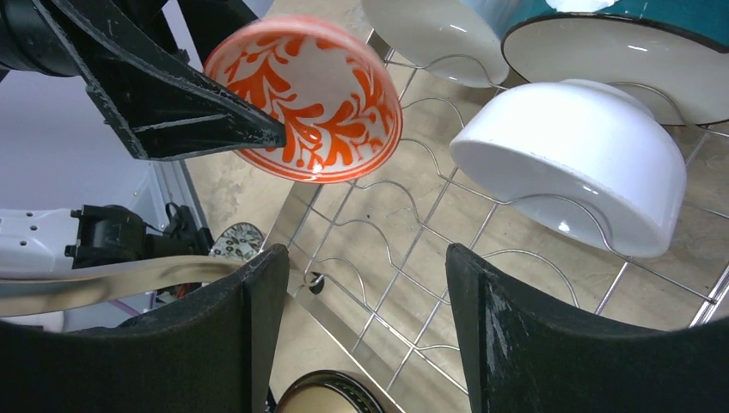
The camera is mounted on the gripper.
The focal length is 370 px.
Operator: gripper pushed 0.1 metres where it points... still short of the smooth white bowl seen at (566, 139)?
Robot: no
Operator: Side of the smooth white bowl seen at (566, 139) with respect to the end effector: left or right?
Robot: I'm going with right.
